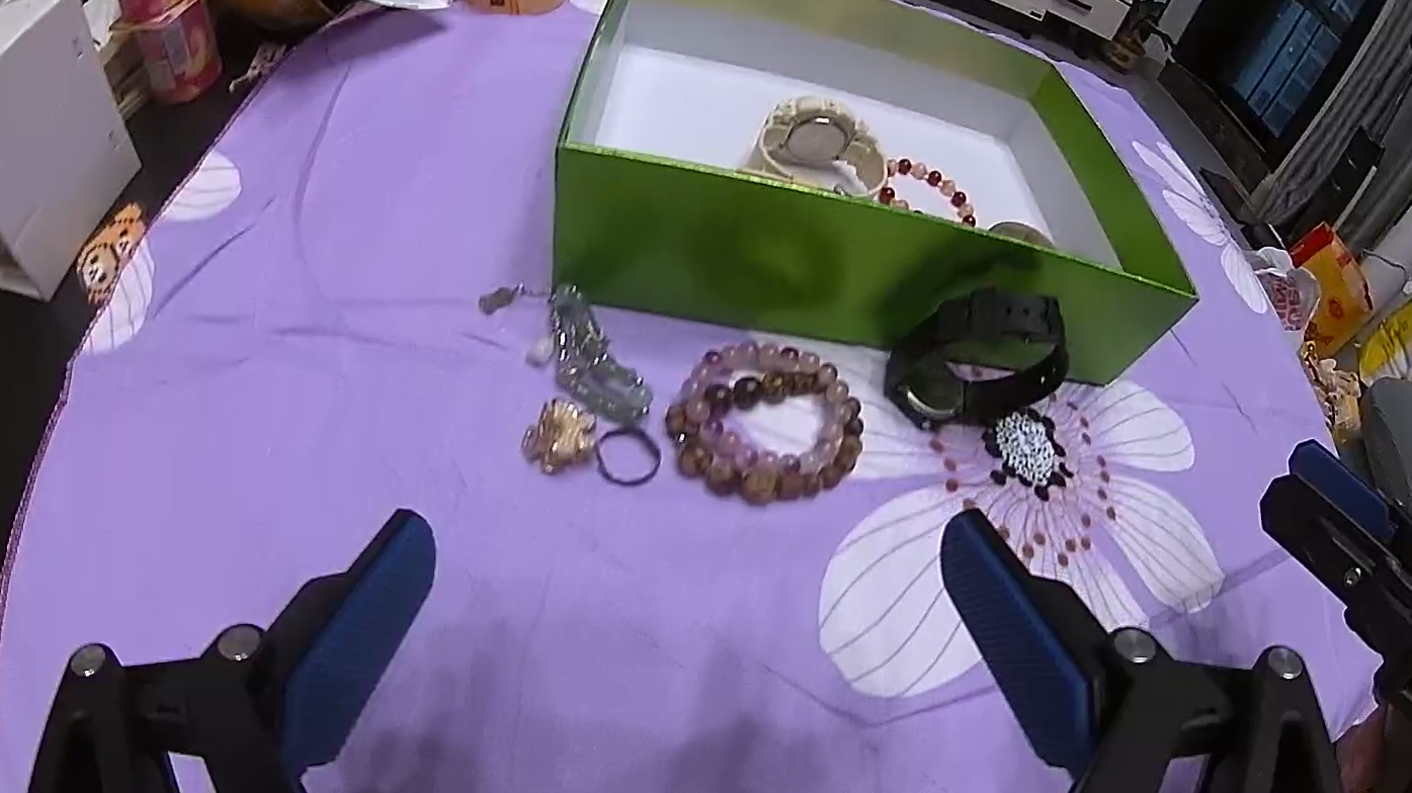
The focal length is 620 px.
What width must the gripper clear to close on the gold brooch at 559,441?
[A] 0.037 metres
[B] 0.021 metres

[B]

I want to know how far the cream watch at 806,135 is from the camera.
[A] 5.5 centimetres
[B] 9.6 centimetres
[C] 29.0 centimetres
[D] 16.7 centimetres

[C]

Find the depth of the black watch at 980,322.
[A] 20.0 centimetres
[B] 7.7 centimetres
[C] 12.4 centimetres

[A]

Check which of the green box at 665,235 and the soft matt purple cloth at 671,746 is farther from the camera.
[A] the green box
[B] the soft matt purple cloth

[A]

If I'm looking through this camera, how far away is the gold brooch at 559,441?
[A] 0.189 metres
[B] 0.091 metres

[A]

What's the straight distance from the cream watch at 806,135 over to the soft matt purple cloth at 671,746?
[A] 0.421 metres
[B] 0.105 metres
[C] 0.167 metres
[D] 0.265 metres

[D]

